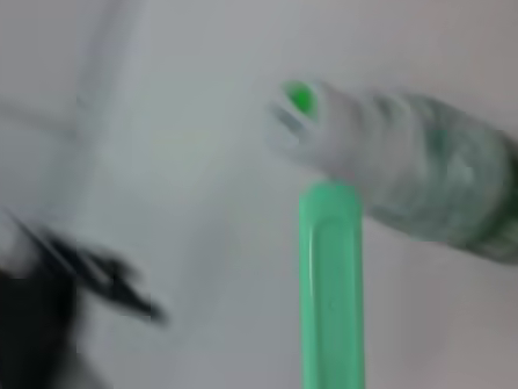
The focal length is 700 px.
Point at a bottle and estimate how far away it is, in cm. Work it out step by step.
Position in the image: (432, 171)
Opposite edges: (383, 222), (425, 97)
Apparent size = √((425 - 383)² + (222 - 97)²) = 132 px
Actual size ≈ 5.6 cm
Distance = focal length · actual size / apparent size = 700 · 5.6 / 132 = 29.7 cm
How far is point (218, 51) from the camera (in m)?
0.636
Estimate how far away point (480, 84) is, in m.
0.418
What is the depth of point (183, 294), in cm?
61.1
